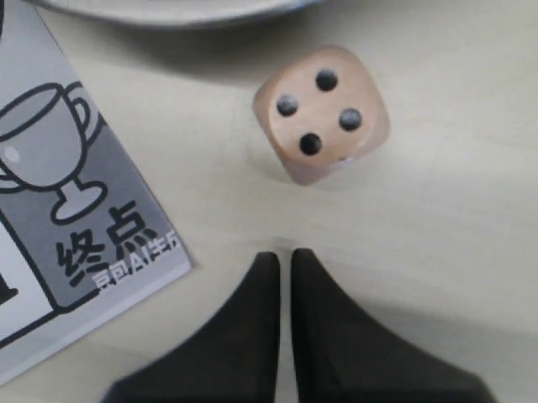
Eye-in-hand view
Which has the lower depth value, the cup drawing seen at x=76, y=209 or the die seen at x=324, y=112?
the die
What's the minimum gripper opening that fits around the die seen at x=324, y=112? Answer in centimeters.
2.9 cm
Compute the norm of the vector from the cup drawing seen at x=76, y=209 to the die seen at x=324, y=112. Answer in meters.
0.090 m
